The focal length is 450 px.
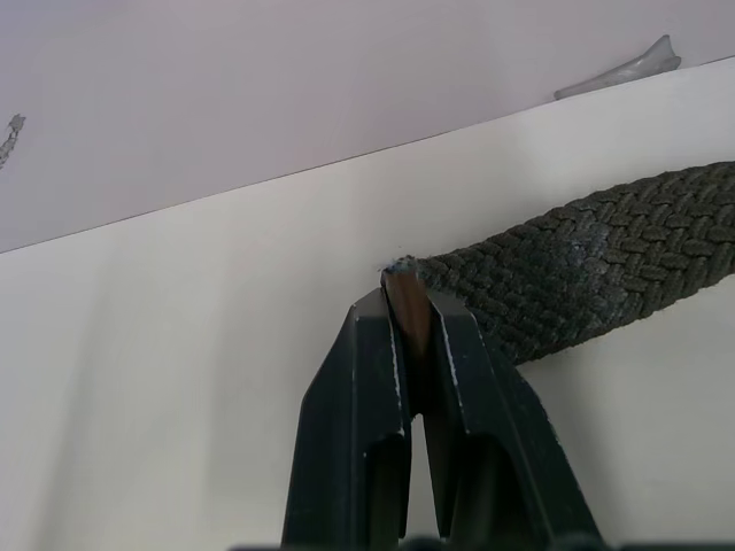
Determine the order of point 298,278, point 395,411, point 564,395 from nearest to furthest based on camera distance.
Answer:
point 395,411, point 564,395, point 298,278

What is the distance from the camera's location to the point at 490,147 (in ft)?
0.440

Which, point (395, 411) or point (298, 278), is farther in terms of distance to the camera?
point (298, 278)

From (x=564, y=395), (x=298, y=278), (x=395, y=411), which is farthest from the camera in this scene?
(x=298, y=278)

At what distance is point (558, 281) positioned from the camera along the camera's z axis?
0.117 m

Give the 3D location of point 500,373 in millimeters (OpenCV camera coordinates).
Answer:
(20, 15, 66)

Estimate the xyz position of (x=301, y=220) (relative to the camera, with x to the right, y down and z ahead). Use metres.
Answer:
(-0.019, -0.015, 0.142)

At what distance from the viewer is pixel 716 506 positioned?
0.084 m

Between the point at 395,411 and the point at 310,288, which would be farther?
the point at 310,288

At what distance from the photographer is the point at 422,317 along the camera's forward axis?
0.079 metres

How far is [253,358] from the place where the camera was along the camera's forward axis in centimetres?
12.3

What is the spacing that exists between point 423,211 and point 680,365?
71mm

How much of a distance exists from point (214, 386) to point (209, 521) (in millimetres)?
32

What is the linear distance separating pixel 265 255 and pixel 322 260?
0.062 feet

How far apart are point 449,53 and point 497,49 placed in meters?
0.017

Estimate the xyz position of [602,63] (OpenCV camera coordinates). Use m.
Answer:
(0.075, -0.064, 0.141)

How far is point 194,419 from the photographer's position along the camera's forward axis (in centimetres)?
11.9

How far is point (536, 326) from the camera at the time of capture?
0.111 m

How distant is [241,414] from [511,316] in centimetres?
7.3

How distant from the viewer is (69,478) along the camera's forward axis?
12.0cm

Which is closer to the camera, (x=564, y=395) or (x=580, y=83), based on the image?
(x=564, y=395)

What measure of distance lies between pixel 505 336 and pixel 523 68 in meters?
0.092

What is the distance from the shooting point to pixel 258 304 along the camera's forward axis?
0.132 m
